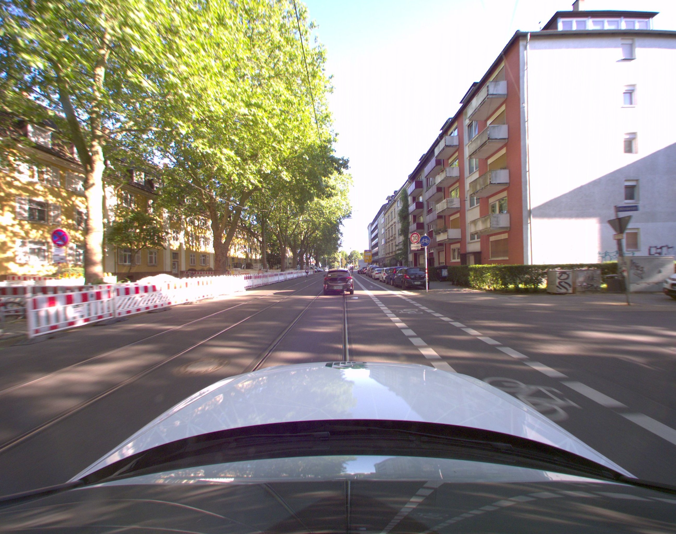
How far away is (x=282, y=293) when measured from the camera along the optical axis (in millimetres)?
15039

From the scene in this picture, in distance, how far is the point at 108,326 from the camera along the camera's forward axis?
7.00 m

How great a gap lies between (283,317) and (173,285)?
627 cm

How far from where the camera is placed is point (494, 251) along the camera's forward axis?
17704mm

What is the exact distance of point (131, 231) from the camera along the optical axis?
22816mm

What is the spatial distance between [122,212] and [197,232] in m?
13.0

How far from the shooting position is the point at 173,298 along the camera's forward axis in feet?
35.2

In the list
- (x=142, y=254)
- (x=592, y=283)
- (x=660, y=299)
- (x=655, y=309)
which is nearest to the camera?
(x=655, y=309)

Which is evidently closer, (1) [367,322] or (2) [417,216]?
(1) [367,322]

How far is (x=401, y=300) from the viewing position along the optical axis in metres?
10.9

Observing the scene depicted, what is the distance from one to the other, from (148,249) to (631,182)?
38.3m

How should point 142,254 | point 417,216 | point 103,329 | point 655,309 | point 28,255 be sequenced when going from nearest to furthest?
point 103,329, point 655,309, point 28,255, point 142,254, point 417,216

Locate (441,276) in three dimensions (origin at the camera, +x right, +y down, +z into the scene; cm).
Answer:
(828, 89, 2131)

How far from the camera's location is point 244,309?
950 centimetres

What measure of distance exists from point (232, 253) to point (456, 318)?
1973 inches

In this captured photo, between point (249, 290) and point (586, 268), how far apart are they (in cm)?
1949

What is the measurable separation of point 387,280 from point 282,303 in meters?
12.8

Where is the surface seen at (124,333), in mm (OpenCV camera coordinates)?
(-5318, 1623, 6150)

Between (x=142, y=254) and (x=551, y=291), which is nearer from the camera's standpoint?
(x=551, y=291)

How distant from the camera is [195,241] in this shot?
124 ft

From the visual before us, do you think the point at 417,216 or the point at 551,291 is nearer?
the point at 551,291

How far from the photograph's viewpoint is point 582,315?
7.24 m

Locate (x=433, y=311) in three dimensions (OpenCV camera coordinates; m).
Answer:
(3.01, 1.51, 8.41)
